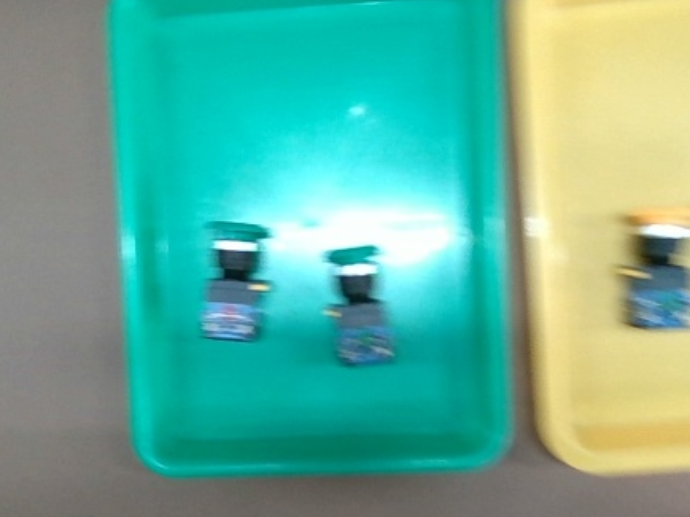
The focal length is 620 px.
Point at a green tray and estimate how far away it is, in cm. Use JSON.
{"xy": [309, 99], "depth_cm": 42.1}
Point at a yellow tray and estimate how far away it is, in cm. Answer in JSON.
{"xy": [673, 58], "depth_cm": 40.6}
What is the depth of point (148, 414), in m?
0.42
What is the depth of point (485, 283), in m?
0.41
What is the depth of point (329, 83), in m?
0.42
